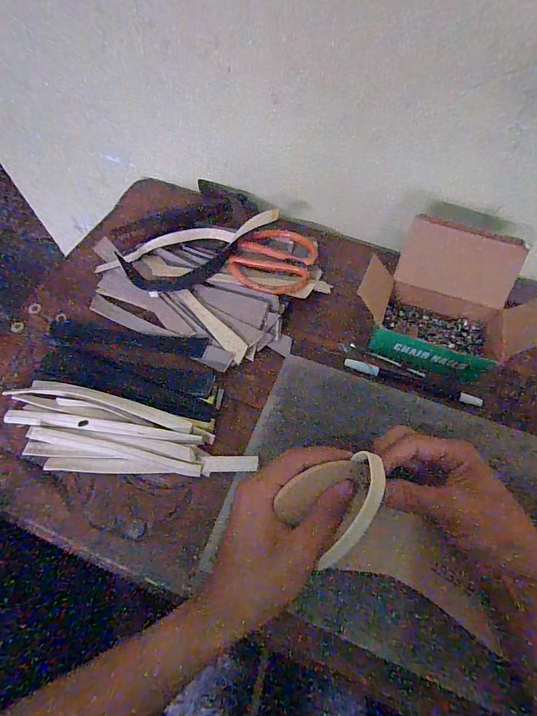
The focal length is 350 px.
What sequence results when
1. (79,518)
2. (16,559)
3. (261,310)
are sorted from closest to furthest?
(16,559)
(79,518)
(261,310)

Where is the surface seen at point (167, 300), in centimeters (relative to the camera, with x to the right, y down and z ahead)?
(-11.3, -6.6, 40.1)

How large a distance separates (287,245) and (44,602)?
1.392ft

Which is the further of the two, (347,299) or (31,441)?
(347,299)

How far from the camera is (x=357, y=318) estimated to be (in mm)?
417

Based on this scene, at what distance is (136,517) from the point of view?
1.046ft

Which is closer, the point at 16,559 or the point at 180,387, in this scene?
the point at 16,559

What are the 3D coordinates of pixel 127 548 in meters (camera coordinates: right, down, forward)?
(-0.122, 0.165, 0.309)

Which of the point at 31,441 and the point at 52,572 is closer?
the point at 52,572

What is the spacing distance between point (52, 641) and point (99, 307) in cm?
30.6

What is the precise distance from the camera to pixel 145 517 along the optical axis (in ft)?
1.050

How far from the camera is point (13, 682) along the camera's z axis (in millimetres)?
250

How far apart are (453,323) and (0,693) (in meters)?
0.502

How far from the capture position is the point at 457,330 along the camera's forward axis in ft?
1.300

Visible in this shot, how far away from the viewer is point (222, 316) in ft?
1.287

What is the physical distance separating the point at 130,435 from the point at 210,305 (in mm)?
160

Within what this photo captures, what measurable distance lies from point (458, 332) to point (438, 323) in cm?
2.3

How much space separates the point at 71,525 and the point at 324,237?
0.430 metres

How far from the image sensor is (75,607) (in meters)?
0.284

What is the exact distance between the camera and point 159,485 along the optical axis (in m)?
0.332

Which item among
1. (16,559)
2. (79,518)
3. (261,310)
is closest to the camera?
(16,559)

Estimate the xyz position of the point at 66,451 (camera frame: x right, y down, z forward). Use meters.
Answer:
(-0.188, 0.086, 0.333)

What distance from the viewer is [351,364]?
1.251 feet
